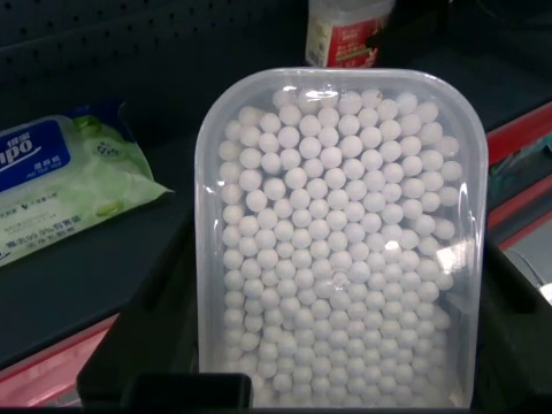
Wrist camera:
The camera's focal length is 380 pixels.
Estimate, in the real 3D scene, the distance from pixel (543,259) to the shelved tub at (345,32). 1285 mm
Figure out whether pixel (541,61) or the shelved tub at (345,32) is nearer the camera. The shelved tub at (345,32)
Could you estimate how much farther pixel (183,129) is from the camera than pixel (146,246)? 75 mm
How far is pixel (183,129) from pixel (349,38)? 199 mm
